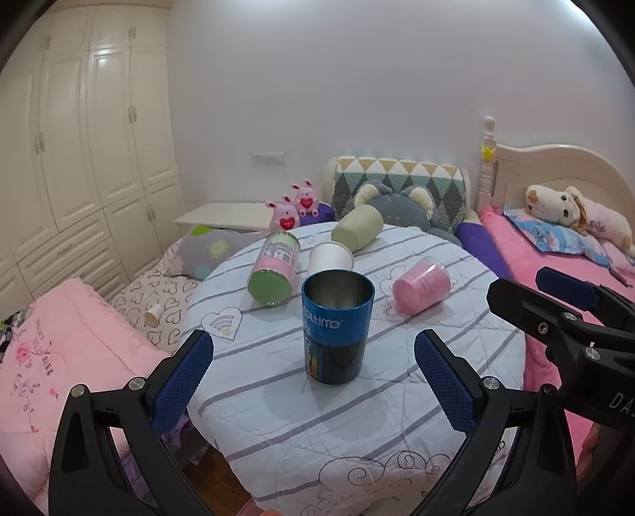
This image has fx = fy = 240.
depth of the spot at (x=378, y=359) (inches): 10.4
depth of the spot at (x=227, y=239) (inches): 48.3
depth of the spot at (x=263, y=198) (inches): 64.2
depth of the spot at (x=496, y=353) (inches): 9.1
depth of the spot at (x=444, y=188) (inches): 39.3
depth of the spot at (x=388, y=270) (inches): 16.6
